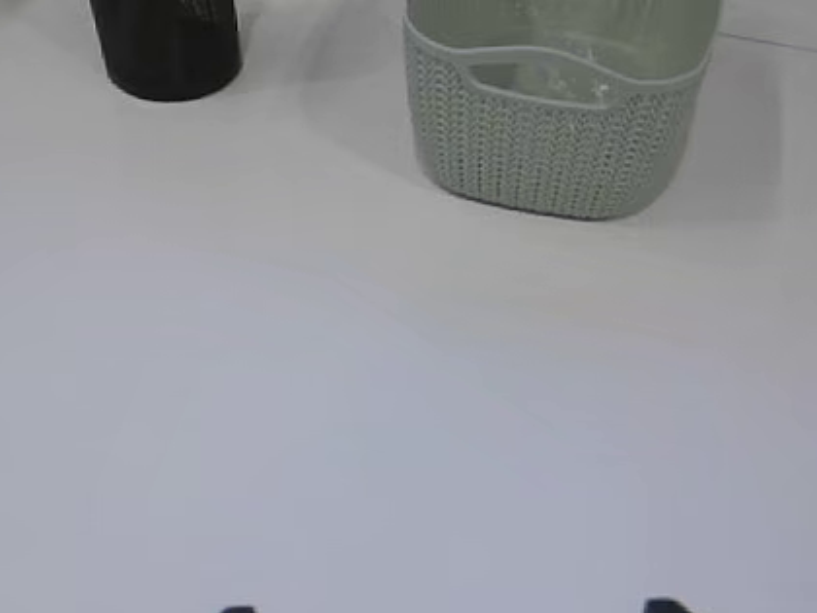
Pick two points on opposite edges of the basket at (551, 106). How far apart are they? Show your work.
True span: about 14.0 cm
Edge pixels: (411, 109), (693, 109)
Apparent span = 693 - 411 = 282 px
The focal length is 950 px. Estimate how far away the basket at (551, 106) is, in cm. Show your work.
Depth = focal length * true span / apparent span = 950 * 14.0 / 282 = 47.2 cm
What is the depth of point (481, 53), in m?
0.44
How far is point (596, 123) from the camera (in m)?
0.45
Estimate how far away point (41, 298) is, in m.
0.45
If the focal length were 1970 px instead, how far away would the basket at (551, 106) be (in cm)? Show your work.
Depth = focal length * true span / apparent span = 1970 * 14.0 / 282 = 97.8 cm
